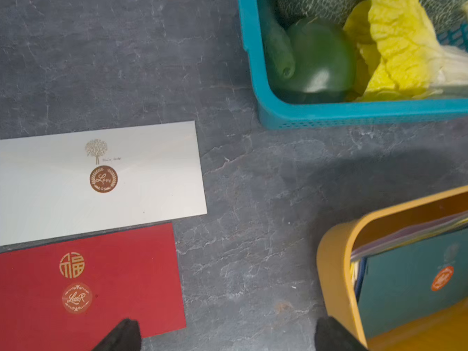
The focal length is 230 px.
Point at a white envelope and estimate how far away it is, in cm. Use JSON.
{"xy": [51, 204], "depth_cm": 25.7}
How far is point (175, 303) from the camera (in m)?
0.260
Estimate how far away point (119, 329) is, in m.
0.084
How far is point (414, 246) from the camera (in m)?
0.220
